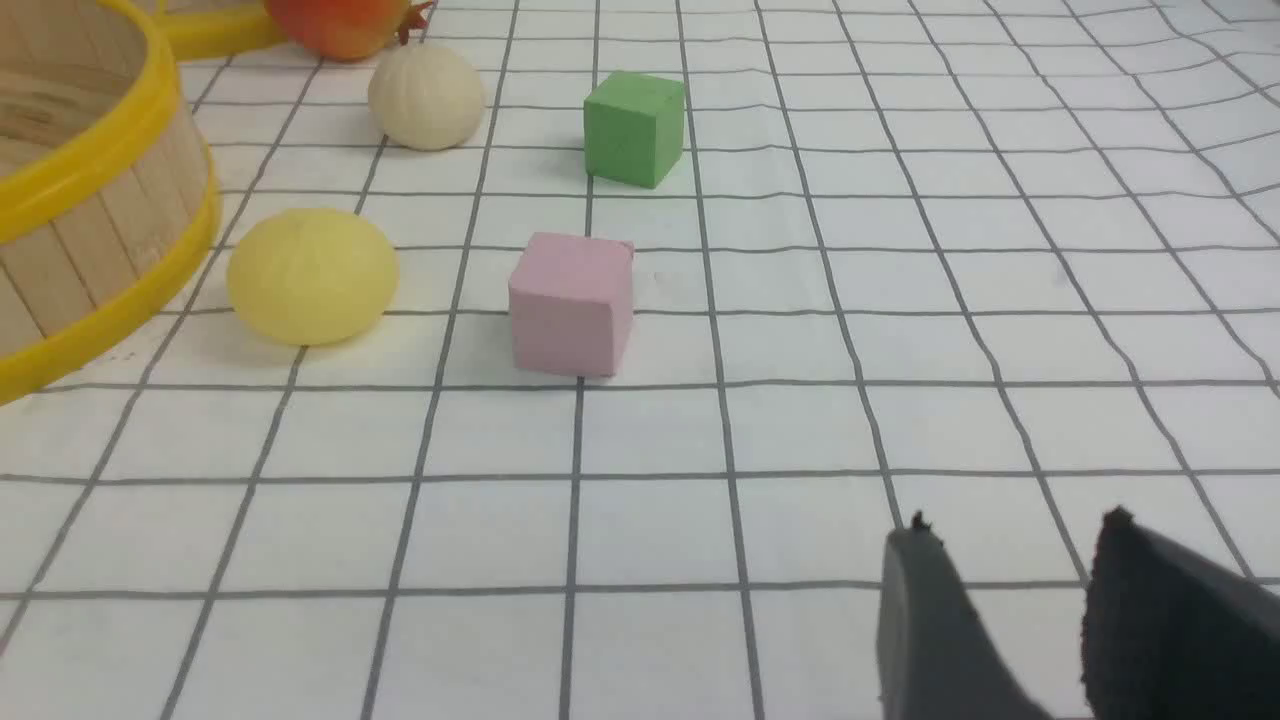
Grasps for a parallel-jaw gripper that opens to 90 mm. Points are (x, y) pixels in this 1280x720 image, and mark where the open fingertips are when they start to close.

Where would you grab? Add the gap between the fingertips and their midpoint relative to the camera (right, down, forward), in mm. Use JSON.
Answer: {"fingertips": [[494, 315], [659, 336]], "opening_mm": 58, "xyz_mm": [-29, -18, 313]}

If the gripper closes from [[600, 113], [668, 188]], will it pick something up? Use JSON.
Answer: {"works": true}

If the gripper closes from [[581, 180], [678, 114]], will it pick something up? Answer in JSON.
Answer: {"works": true}

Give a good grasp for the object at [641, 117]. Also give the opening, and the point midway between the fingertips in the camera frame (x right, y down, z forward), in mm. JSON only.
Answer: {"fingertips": [[581, 133], [694, 159]], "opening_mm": 55, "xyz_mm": [-10, -102, 403]}

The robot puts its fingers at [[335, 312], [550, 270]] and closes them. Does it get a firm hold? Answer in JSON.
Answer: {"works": false, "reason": "finger_hits_object"}

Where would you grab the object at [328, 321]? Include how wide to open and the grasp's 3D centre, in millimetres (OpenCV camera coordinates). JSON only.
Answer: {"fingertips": [[205, 326], [435, 291]], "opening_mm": 76, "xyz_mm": [-117, -24, 316]}

